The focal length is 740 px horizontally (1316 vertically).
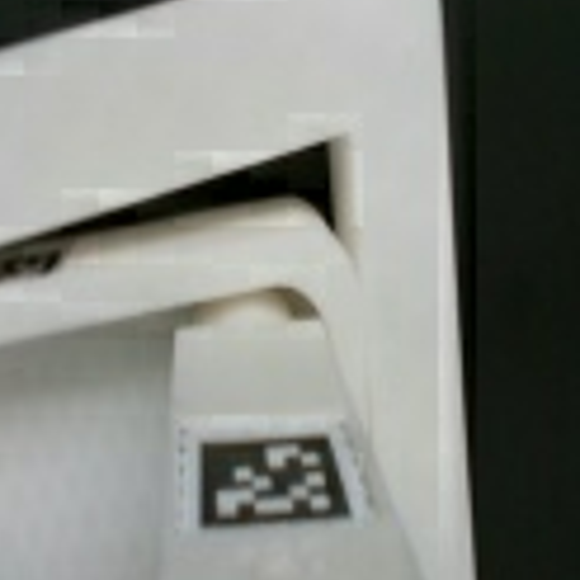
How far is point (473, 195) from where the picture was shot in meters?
0.189

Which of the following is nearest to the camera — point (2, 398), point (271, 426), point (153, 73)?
point (271, 426)

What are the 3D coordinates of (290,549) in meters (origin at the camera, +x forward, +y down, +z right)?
(0.101, 0.020, 0.000)

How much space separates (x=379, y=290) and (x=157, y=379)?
0.058 meters

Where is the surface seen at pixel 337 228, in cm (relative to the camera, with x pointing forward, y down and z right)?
(16.9, -0.8, 1.1)

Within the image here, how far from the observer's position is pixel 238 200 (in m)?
0.175

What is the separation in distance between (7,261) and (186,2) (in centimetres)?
5.1

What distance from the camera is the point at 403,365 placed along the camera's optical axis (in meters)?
0.164

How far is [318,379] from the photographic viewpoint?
14.2 centimetres

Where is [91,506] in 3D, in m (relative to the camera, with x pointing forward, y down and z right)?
(0.184, 0.031, -0.050)

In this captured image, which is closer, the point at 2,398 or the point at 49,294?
the point at 49,294

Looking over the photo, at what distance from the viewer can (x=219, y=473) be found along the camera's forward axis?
11.4 cm

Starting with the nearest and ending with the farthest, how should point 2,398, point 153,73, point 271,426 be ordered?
point 271,426, point 153,73, point 2,398

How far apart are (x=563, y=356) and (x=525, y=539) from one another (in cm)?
2.9

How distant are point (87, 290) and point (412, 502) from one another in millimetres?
76

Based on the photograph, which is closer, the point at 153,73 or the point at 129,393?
the point at 153,73

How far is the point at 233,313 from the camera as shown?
6.47 inches

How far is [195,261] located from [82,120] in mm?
28

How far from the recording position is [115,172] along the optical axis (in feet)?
0.499

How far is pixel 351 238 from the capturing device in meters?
0.162

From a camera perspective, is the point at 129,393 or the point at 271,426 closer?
the point at 271,426

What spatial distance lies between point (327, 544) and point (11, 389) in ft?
0.350

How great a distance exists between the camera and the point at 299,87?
155 mm
